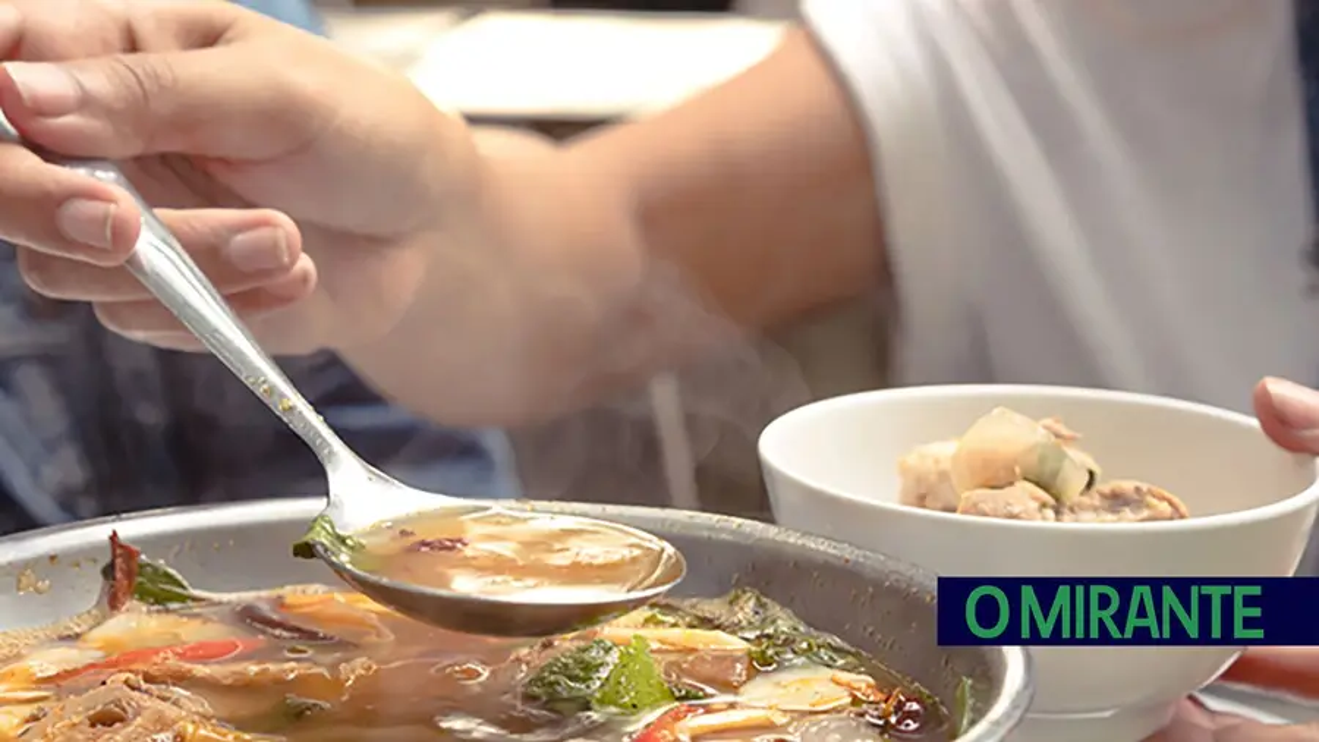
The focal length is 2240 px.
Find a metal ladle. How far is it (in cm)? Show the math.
Location: (355, 474)
Edge pixels: (3, 122), (560, 632)
Size in pixels = √((560 − 3)² + (632 − 122)²) = 755 px
Real size ≈ 15.8 cm
Depth = focal length × real size / size in pixels = 2240 × 15.8 / 755 = 46.9 cm
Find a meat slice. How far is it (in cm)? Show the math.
Location: (1124, 505)
Edge pixels: (1063, 509), (1183, 503)
Size in pixels = √((1183 − 1063)² + (509 − 503)²) = 120 px
Real size ≈ 2.7 cm
Depth = focal length × real size / size in pixels = 2240 × 2.7 / 120 = 50.4 cm
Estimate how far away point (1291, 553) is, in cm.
48.1
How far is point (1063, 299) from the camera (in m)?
0.749
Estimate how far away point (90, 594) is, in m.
0.456
